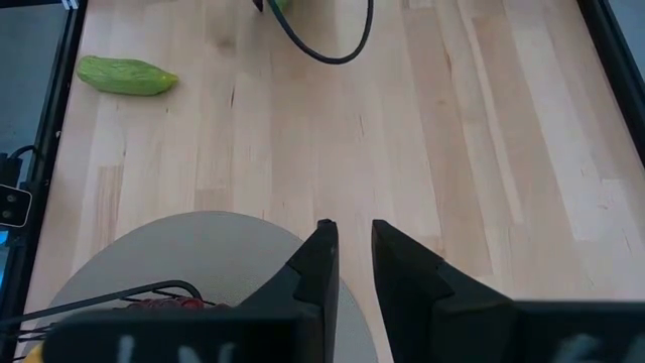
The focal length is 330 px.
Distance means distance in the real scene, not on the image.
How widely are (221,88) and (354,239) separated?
0.265m

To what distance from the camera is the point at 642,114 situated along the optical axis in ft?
1.230

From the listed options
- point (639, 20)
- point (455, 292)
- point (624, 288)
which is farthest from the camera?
point (639, 20)

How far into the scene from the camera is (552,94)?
0.405m

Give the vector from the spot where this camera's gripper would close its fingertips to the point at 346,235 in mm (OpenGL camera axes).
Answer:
(17, -44, -254)

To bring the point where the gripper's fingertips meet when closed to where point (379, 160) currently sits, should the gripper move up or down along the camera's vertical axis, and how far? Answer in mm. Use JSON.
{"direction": "up", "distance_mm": 40}

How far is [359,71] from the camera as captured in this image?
17.04 inches

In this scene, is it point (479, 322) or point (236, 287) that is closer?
point (479, 322)

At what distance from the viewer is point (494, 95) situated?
1.344 feet

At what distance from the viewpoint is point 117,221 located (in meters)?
0.385

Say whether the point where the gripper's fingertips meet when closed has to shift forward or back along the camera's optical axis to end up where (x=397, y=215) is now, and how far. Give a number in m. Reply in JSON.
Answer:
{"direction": "forward", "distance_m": 0.258}

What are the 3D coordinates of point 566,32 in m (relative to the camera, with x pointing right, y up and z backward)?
(0.330, 0.196, -0.432)

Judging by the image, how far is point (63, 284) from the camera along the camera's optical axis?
14.29 inches

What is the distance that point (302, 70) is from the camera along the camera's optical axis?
438 millimetres

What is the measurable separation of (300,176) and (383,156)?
0.102 metres

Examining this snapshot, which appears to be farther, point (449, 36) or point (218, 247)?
point (449, 36)

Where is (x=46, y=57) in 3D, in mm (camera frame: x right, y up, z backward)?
(-396, 174, -464)

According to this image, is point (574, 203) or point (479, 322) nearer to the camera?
point (479, 322)

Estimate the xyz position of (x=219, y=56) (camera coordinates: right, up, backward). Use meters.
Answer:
(-0.143, 0.170, -0.453)

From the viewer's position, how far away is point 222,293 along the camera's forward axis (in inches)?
13.68

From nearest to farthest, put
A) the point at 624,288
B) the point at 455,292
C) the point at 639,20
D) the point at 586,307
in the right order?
the point at 586,307
the point at 455,292
the point at 624,288
the point at 639,20

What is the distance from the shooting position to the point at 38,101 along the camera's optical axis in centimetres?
43.9

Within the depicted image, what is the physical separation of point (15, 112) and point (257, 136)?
337 mm

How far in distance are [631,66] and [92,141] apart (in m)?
0.685

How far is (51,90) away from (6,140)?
85 mm

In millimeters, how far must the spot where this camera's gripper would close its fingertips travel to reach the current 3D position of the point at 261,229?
274

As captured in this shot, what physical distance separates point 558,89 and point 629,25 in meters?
0.125
